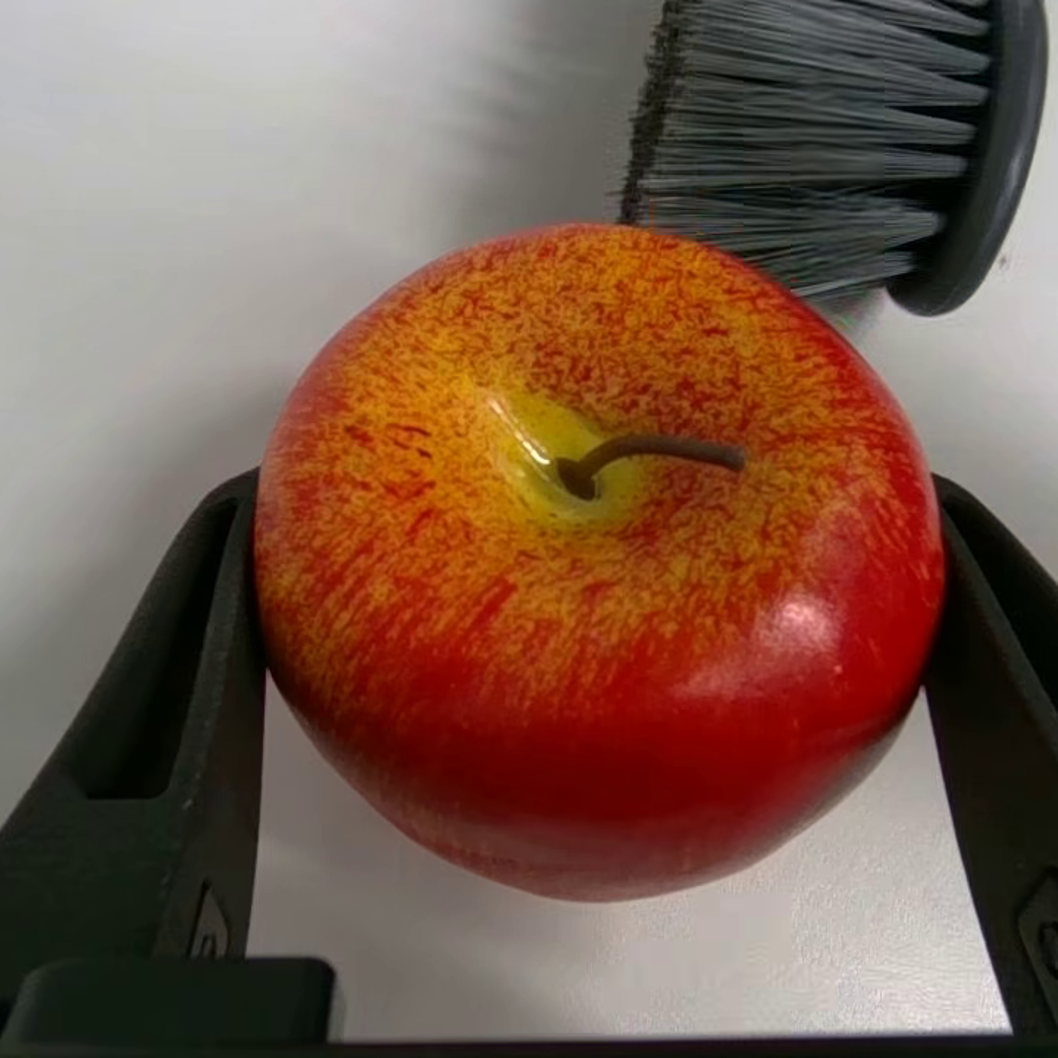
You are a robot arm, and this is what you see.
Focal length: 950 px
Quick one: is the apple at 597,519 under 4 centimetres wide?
Nope.
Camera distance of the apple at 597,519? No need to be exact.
It's roughly 9 centimetres from the lens.
